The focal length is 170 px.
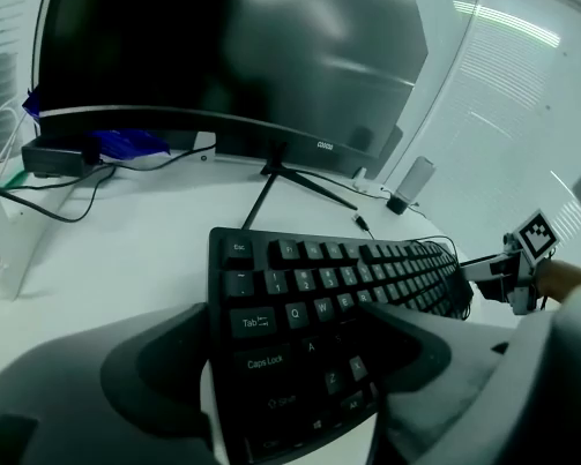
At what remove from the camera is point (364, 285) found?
12.3 centimetres

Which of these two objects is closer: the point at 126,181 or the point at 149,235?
the point at 149,235

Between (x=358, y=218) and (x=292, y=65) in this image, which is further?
(x=358, y=218)

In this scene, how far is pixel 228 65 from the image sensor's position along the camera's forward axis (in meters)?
0.10

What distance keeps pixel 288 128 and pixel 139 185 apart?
20.9cm

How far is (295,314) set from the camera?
0.316 feet

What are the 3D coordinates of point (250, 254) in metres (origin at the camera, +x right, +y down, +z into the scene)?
(-0.024, 0.013, 0.103)

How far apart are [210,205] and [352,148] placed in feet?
0.93

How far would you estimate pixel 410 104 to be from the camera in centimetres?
52.1

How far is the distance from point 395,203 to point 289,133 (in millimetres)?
489

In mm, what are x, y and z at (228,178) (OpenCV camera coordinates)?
(-109, -94, 285)

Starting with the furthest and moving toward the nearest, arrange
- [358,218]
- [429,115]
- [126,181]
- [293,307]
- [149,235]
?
[429,115], [358,218], [126,181], [149,235], [293,307]

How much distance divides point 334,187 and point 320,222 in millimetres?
199

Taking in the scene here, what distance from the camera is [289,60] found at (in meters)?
0.12

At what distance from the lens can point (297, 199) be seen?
32.2 centimetres

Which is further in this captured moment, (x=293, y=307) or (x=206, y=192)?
(x=206, y=192)

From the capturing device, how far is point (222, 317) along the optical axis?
0.09 m

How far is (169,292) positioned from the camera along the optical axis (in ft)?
0.42

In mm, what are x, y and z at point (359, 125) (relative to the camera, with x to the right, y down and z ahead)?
(129, -196, 276)

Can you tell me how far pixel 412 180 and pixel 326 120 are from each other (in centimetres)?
42.8

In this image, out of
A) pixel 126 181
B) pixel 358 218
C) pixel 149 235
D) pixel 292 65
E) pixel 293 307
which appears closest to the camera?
pixel 293 307

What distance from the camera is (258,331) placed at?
3.25 inches

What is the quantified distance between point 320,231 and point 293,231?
52 mm
